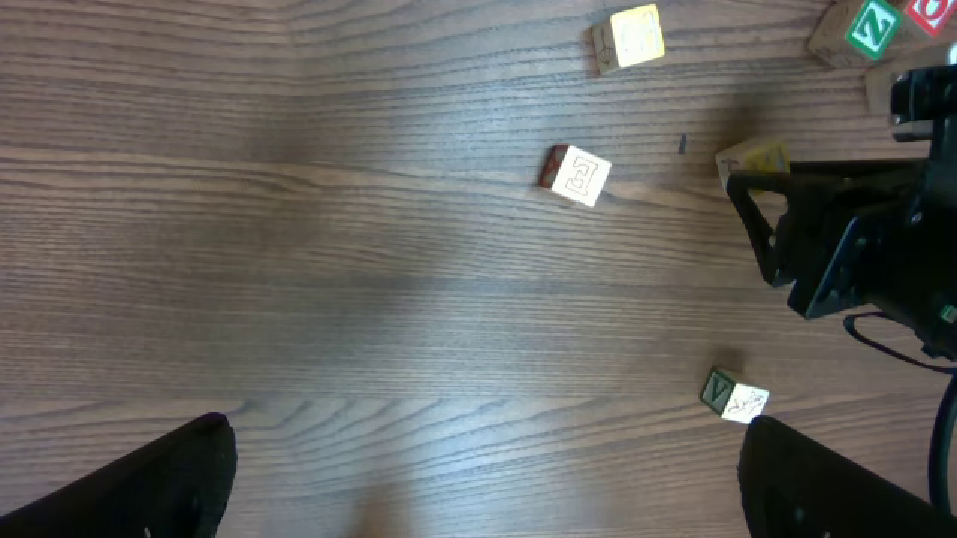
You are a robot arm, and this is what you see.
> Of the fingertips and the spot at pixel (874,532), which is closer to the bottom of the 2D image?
the spot at pixel (874,532)
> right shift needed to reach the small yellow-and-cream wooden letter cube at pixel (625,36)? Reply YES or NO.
YES
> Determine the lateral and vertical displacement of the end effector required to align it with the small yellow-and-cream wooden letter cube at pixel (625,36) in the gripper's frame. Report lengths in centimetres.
right: 8.5 / up: 7.1
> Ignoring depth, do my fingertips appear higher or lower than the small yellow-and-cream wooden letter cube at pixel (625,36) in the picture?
lower
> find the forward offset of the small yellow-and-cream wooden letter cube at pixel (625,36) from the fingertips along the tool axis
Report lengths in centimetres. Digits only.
24.5
